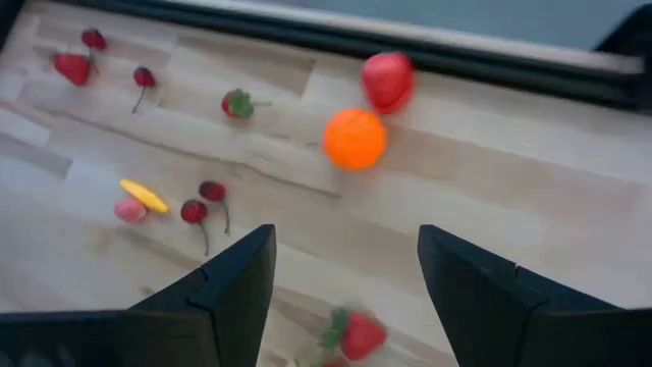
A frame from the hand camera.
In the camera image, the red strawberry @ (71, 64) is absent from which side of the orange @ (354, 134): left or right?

right

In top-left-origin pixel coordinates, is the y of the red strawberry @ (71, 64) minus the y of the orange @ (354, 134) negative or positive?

negative

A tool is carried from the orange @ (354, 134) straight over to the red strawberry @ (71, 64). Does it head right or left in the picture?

left

